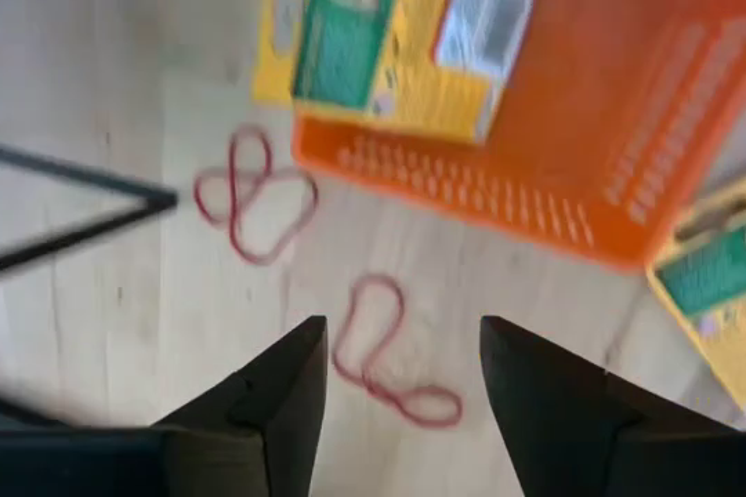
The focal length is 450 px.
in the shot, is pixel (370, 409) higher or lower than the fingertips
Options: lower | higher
lower
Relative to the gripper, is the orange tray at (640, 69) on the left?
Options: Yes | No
No
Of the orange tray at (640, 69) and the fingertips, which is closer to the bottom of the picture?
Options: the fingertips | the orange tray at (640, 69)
the fingertips
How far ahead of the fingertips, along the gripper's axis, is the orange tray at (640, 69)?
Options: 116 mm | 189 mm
116 mm
